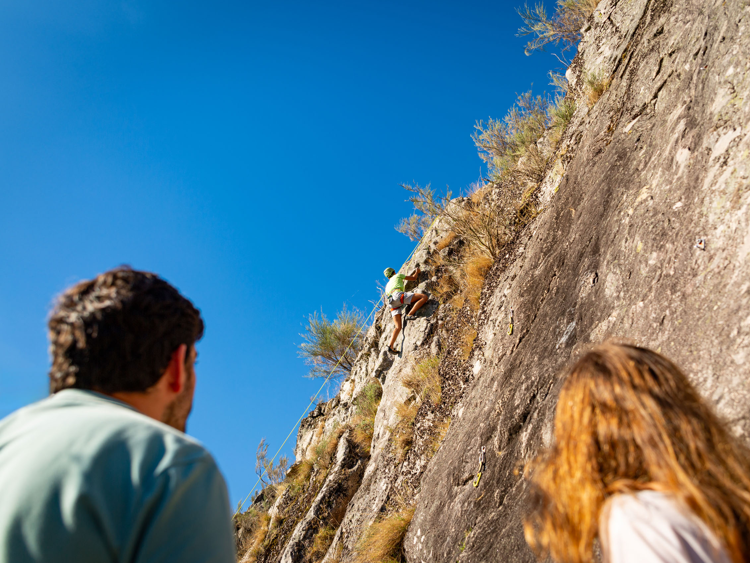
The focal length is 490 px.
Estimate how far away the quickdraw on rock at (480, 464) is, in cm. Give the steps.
Opposite edges: (485, 446), (476, 487)
Physical size ≈ 36.7 cm
Size in the image = sqrt((485 - 476)^2 + (487 - 446)^2) = 42 px
Distance from the camera = focal length * physical size / size in the image = 490 * 36.7 / 42 = 428.2 cm
